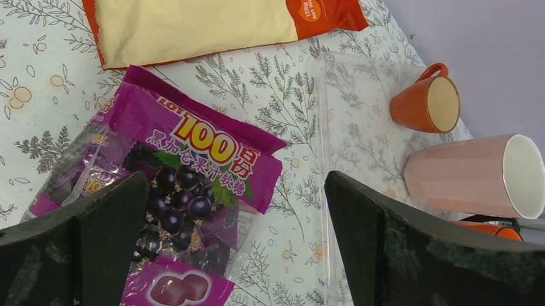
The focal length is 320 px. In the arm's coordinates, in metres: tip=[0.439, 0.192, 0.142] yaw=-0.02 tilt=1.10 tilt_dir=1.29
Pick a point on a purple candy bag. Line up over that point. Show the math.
Purple candy bag: pixel (155, 133)
Where the gripper would land: (197, 181)
Error right in the image ~ -0.028 m
Error up in the image ~ 0.027 m
Image right, in the arm's axes = (cos(yaw), sin(yaw)) = (cos(-0.02), sin(-0.02)) = (1.000, -0.020)
Image up, in the arm's axes = (-sin(yaw), cos(yaw)) = (0.020, 1.000)
Move = error right * image right + error up * image up = -0.028 * (1.000, -0.020) + 0.027 * (0.020, 1.000) = (-0.027, 0.028) m
Target = tip + move = (0.439, 0.192) + (-0.027, 0.028) = (0.412, 0.220) m
Distance to move = sqrt((-0.027)**2 + 0.028**2) = 0.039 m
Lined up before the move (within 0.02 m)? 0.039 >= 0.02, so no
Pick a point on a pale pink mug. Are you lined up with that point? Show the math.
Pale pink mug: pixel (481, 176)
Where the gripper would land: (197, 181)
Error right in the image ~ 0.278 m
Error up in the image ~ 0.007 m
Image right, in the arm's axes = (cos(yaw), sin(yaw)) = (cos(-0.02), sin(-0.02)) = (1.000, -0.020)
Image up, in the arm's axes = (-sin(yaw), cos(yaw)) = (0.020, 1.000)
Move = error right * image right + error up * image up = 0.278 * (1.000, -0.020) + 0.007 * (0.020, 1.000) = (0.278, 0.001) m
Target = tip + move = (0.439, 0.192) + (0.278, 0.001) = (0.717, 0.193) m
Distance to move = sqrt(0.278**2 + 0.001**2) = 0.278 m
Lined up (within 0.02 m)? 0.278 >= 0.02, so no
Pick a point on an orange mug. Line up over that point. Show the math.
Orange mug: pixel (426, 105)
Where the gripper would land: (197, 181)
Error right in the image ~ 0.263 m
Error up in the image ~ 0.083 m
Image right, in the arm's axes = (cos(yaw), sin(yaw)) = (cos(-0.02), sin(-0.02)) = (1.000, -0.020)
Image up, in the arm's axes = (-sin(yaw), cos(yaw)) = (0.020, 1.000)
Move = error right * image right + error up * image up = 0.263 * (1.000, -0.020) + 0.083 * (0.020, 1.000) = (0.265, 0.078) m
Target = tip + move = (0.439, 0.192) + (0.265, 0.078) = (0.704, 0.270) m
Distance to move = sqrt(0.265**2 + 0.078**2) = 0.276 m
Lined up before the move (within 0.02 m)? 0.276 >= 0.02, so no
